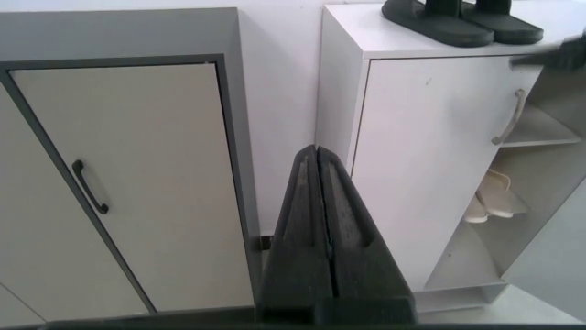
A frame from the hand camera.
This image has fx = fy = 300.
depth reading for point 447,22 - 14.1 inches
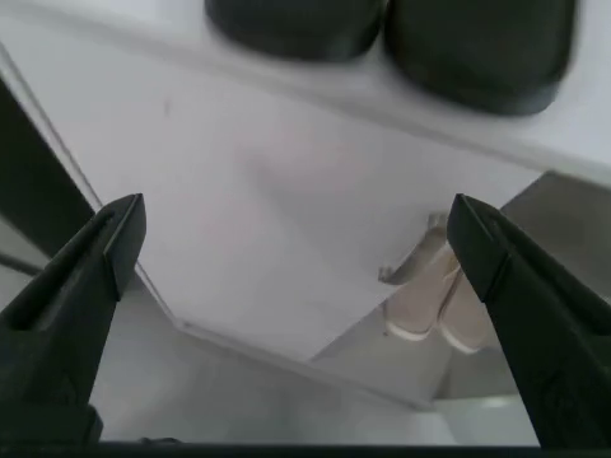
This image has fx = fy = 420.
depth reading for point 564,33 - 7.6 inches
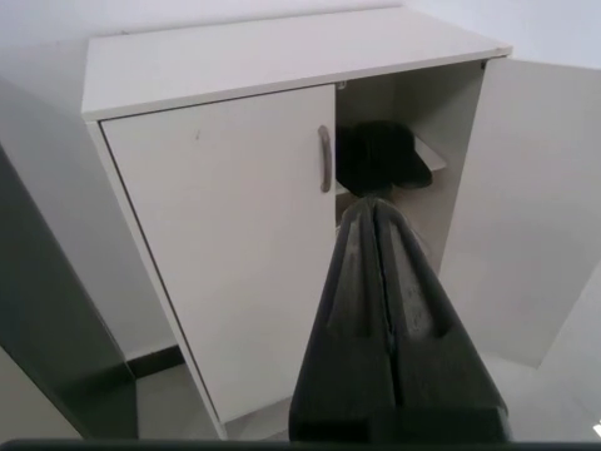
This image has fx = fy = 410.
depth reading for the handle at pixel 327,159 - 17.8 inches
